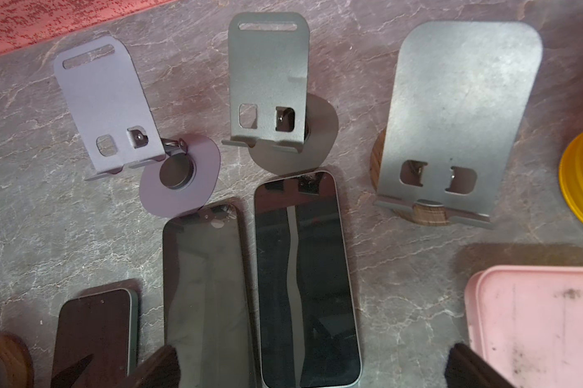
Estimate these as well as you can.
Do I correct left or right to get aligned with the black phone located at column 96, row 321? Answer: left
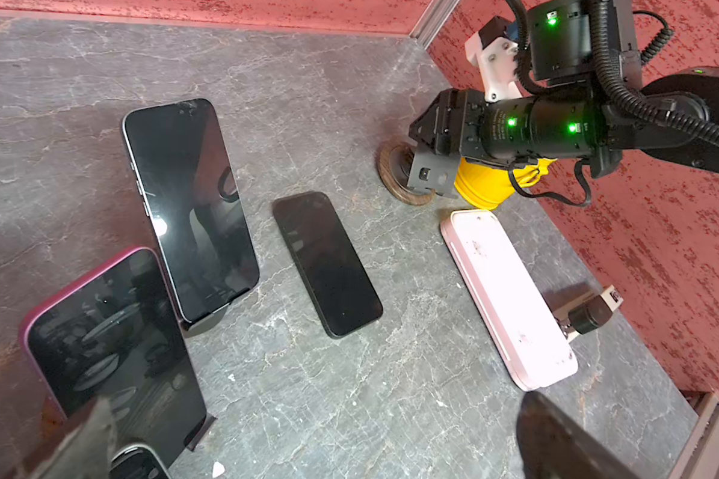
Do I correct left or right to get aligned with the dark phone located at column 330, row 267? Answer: right
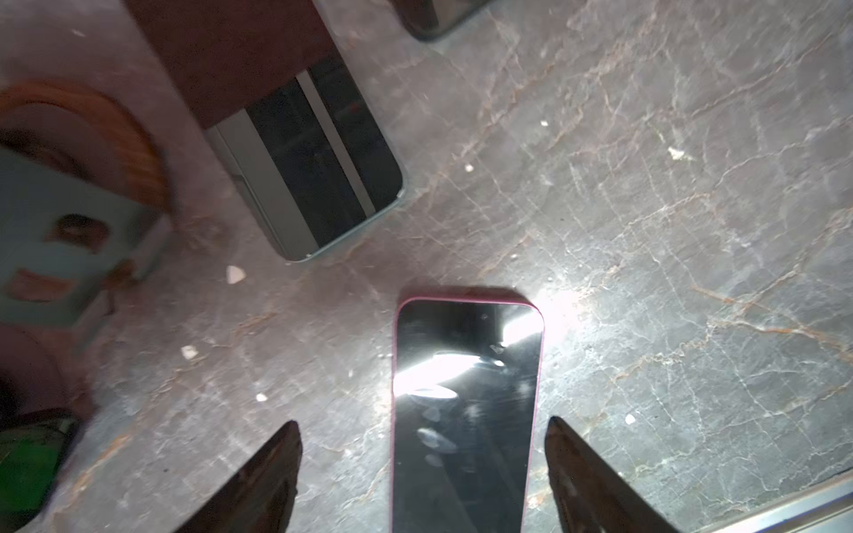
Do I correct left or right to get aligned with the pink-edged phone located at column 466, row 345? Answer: right
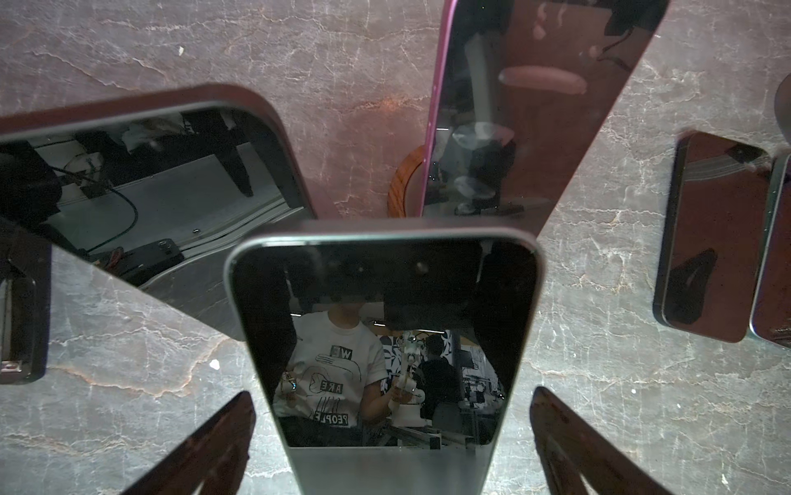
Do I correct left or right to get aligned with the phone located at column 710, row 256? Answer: right
